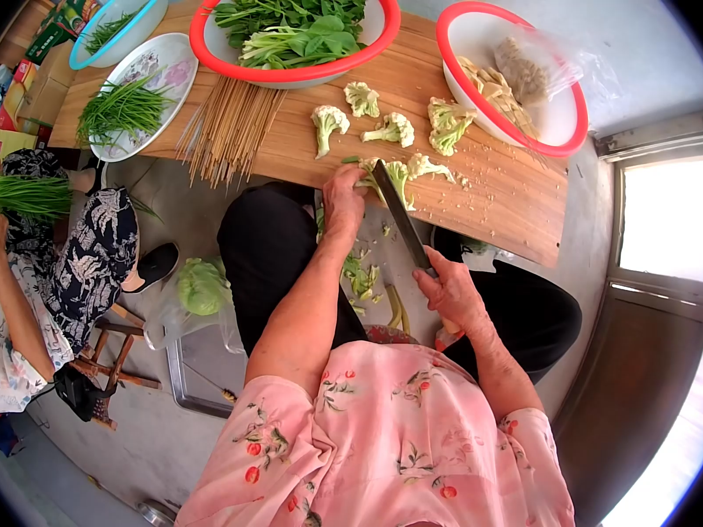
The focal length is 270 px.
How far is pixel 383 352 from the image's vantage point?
12.73 inches

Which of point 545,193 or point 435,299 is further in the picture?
point 545,193

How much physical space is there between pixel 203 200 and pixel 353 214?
58.7 cm

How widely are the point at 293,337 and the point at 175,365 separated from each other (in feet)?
2.578

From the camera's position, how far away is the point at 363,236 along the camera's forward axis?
0.762m

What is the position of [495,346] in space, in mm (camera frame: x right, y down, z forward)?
(186, 107, 302)

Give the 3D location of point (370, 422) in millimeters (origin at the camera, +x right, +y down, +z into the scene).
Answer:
(18, 144, 214)

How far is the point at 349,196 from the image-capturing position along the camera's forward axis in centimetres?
37.2

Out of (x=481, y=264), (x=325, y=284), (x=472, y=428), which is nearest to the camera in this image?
(x=472, y=428)

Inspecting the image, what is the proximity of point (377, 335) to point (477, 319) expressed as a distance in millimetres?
227

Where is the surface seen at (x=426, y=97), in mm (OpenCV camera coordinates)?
(148, -322, 442)

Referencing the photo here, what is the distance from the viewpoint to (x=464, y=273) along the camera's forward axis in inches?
13.03

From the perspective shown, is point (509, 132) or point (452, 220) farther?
point (452, 220)

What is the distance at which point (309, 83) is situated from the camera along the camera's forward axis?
409mm

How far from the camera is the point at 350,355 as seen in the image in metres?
0.302

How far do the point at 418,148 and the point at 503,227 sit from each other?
9.03 inches

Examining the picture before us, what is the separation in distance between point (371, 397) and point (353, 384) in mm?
31

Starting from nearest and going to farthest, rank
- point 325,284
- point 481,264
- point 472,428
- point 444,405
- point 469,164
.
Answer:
point 472,428, point 444,405, point 325,284, point 469,164, point 481,264

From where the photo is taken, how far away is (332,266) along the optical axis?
348 millimetres

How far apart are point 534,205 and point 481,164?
156 mm

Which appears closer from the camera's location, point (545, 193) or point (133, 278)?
point (545, 193)

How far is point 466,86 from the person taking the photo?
0.335 m

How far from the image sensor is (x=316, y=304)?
314mm
